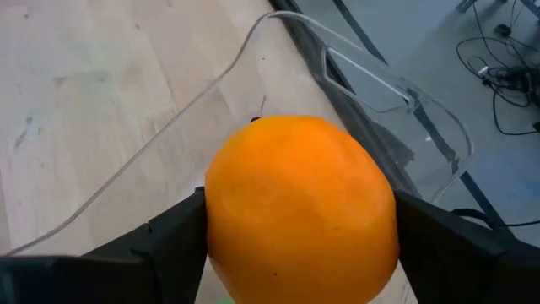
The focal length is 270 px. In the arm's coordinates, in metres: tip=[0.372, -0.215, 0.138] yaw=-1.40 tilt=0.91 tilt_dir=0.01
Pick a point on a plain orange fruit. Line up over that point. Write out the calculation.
Plain orange fruit: pixel (301, 209)
Spot straight below the gripper: (297, 198)
Error right in the image ≈ -0.008 m
Error up in the image ≈ -0.014 m
Image right, in the arm's axes = (cos(yaw), sin(yaw)) = (cos(-1.40), sin(-1.40)) = (0.170, -0.985)
Image up, in the arm's axes = (-sin(yaw), cos(yaw)) = (0.985, 0.170)
Move = error right · image right + error up · image up = -0.008 · (0.170, -0.985) + (-0.014) · (0.985, 0.170) = (-0.015, 0.005) m
Target = tip + move = (0.372, -0.215) + (-0.015, 0.005) = (0.357, -0.210) m
Distance to move = √((-0.015)² + 0.005²) = 0.016 m
Lined up to begin with (within 0.02 m)? 0.016 < 0.02, so yes
